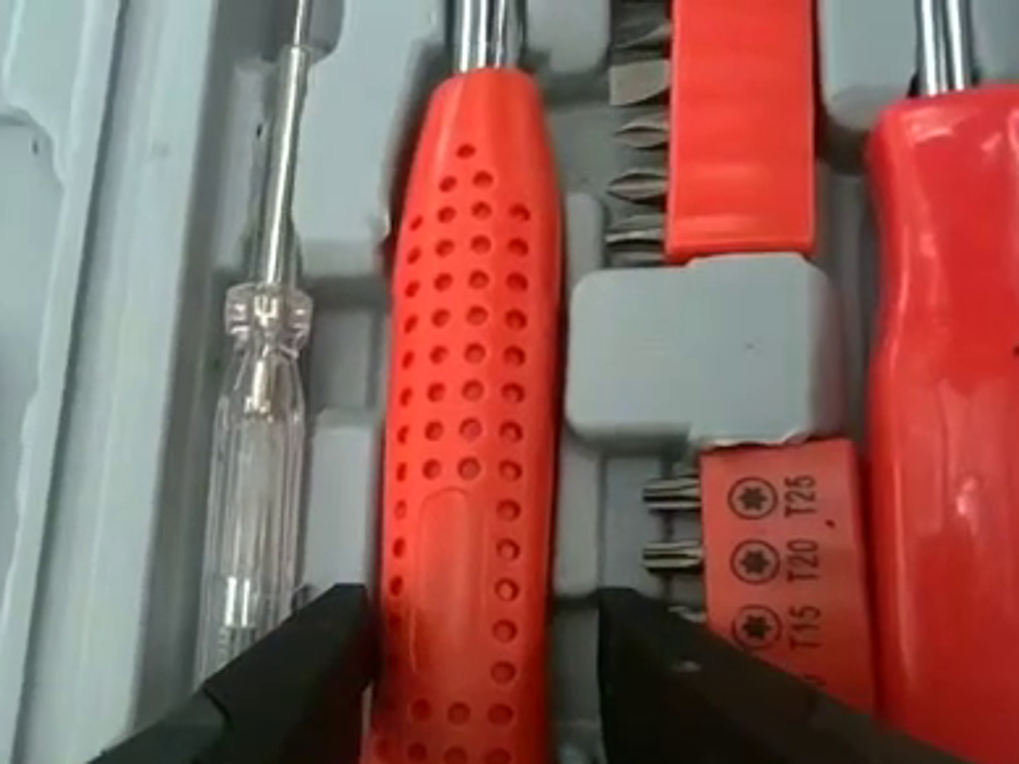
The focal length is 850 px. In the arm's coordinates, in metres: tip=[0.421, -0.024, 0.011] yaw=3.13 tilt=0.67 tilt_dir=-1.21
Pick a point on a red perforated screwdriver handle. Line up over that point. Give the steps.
Red perforated screwdriver handle: pixel (460, 395)
Going straight down, the gripper lands at: (492, 628)
Offset right in the picture ≈ 0.000 m
Offset up in the picture ≈ 0.027 m
Picture right, in the arm's axes = (cos(yaw), sin(yaw)) = (cos(3.13), sin(3.13)) = (-1.000, 0.012)
Picture up, in the arm's axes = (-sin(yaw), cos(yaw)) = (-0.012, -1.000)
Move = offset right × picture right + offset up × picture up = 0.000 × (-1.000, 0.012) + 0.027 × (-0.012, -1.000) = (0.000, -0.027) m
New position = tip + move = (0.421, -0.024) + (0.000, -0.027) = (0.421, -0.051) m
Length of the move = √(0.000² + (-0.027)²) = 0.027 m
Lined up before the move (within 0.02 m)? 0.027 ≥ 0.02, so no
